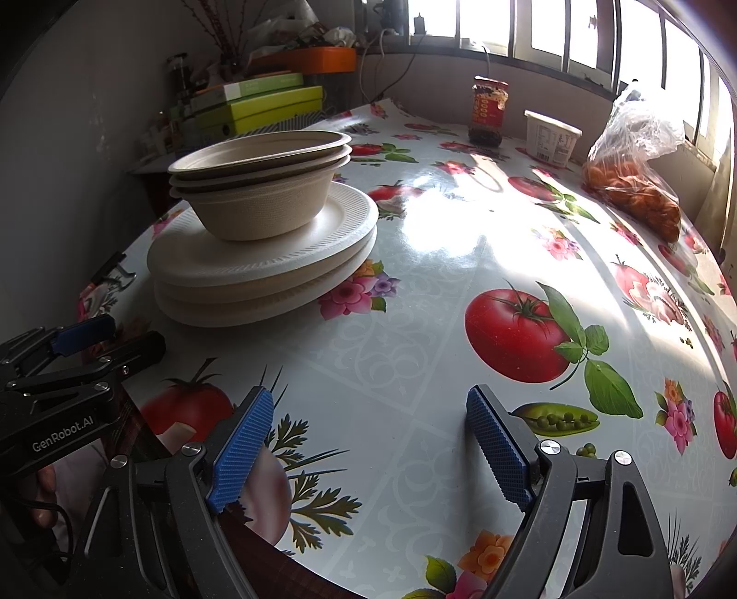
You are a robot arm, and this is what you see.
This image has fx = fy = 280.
If I drew a straight line from the surface at (478, 488) to the surface at (532, 413), how long would it be in metres? A rough figure will do. -> about 0.05 m
So how far is the surface at (529, 424) from the surface at (460, 157) in metres? A rough figure will do. -> about 0.38 m
Give me the range from the camera to the surface at (454, 111). Give it in metres. A rough figure will do. -> about 0.57 m
Which is closer to where the photo was taken from, the surface at (478, 488) or the surface at (532, 413)? -> the surface at (478, 488)
